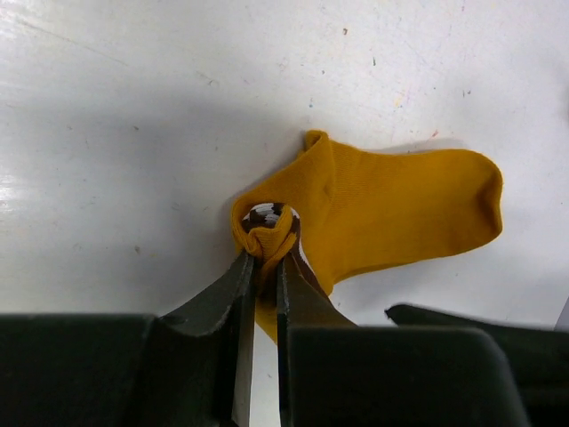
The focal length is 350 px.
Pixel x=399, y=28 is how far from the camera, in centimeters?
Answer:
The distance between the lens and pixel x=399, y=28 is 19.0 cm.
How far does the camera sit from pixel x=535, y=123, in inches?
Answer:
The range from the camera to pixel x=535, y=123 is 12.3 in.
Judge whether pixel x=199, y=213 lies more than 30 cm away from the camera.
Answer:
Nope
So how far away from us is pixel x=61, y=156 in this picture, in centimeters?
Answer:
From the lens, pixel x=61, y=156 is about 12.3 cm away.
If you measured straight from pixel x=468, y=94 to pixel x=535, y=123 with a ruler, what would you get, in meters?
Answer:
As the crow flies, pixel x=468, y=94 to pixel x=535, y=123 is 0.120 m.
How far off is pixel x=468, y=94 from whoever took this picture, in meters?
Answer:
Pixel x=468, y=94 sits 0.243 m from the camera.
